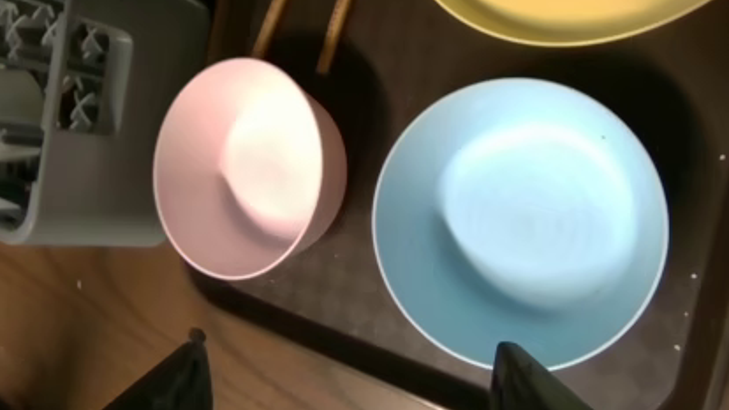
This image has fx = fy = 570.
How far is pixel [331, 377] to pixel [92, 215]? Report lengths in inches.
Roughly 6.7 inches.
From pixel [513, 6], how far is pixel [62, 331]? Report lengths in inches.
Roughly 16.1 inches.
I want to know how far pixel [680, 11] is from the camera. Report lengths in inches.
Roughly 9.1 inches.
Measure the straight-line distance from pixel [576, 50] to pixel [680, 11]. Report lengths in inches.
Roughly 1.8 inches.
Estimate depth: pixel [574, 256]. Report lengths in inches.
Roughly 10.3 inches.
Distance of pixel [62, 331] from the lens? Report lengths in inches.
Roughly 17.7 inches.
